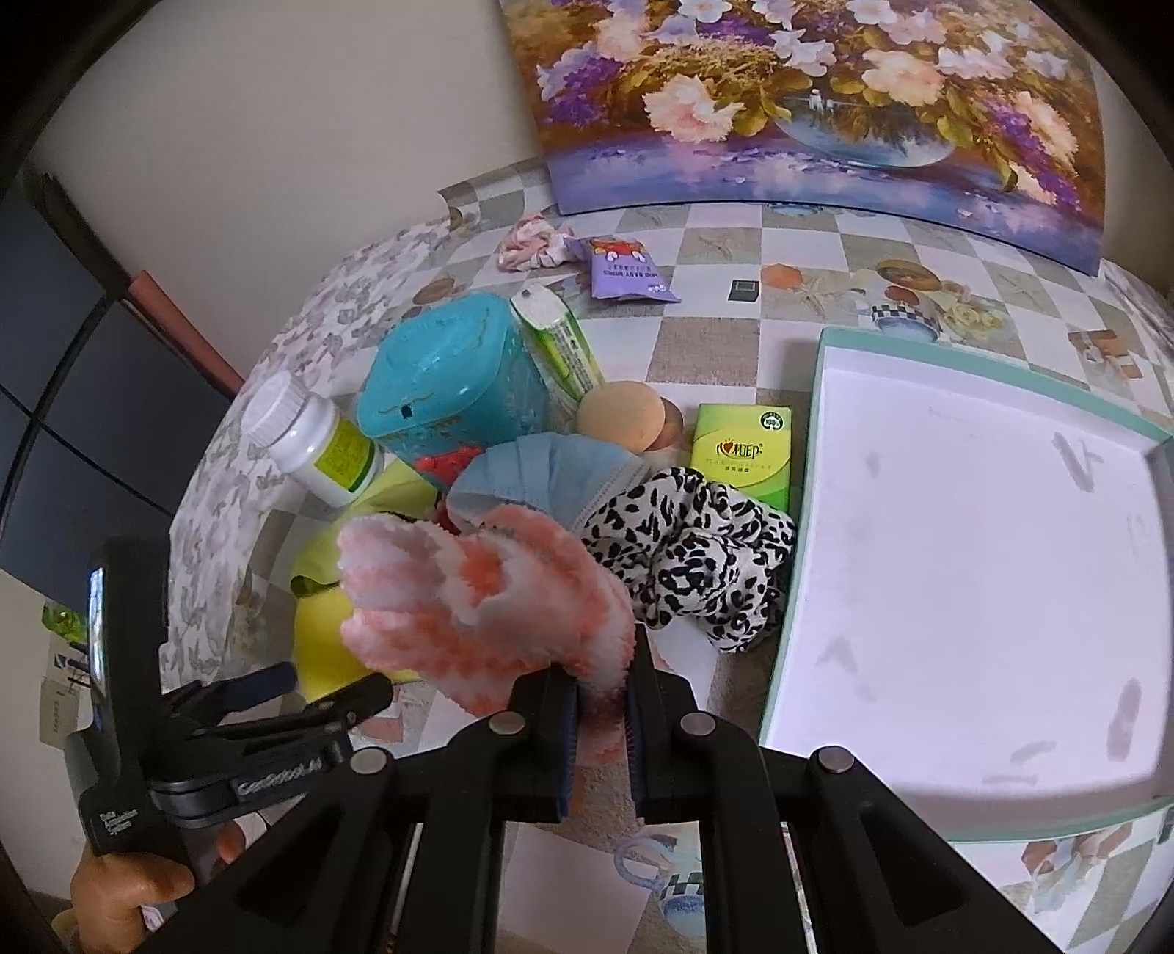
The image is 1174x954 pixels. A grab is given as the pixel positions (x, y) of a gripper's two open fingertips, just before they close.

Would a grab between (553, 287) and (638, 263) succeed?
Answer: No

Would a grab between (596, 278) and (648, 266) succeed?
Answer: No

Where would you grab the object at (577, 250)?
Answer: [[585, 291], [666, 262]]

